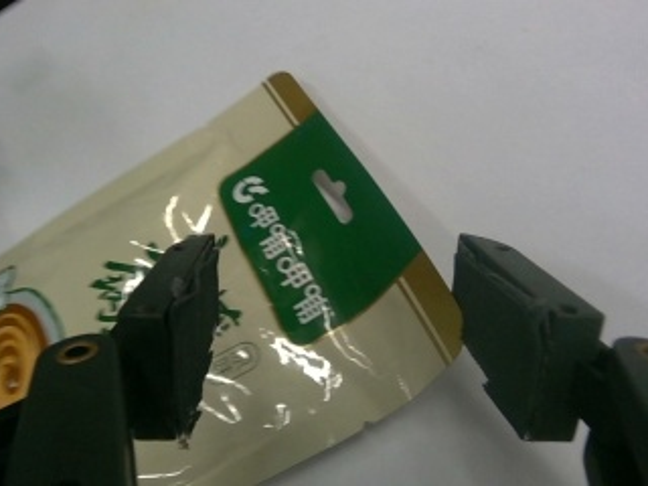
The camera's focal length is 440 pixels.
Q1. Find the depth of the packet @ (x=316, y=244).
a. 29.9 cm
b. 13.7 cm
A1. b. 13.7 cm

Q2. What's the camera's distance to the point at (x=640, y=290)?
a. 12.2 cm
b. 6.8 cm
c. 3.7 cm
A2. a. 12.2 cm

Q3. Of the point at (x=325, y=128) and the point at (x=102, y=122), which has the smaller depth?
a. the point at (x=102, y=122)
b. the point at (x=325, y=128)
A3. b. the point at (x=325, y=128)

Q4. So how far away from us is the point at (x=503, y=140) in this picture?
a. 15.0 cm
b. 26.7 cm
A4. a. 15.0 cm

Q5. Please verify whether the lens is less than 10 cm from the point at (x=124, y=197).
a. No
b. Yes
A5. a. No

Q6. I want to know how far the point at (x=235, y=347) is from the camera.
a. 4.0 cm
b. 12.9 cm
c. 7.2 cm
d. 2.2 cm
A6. b. 12.9 cm

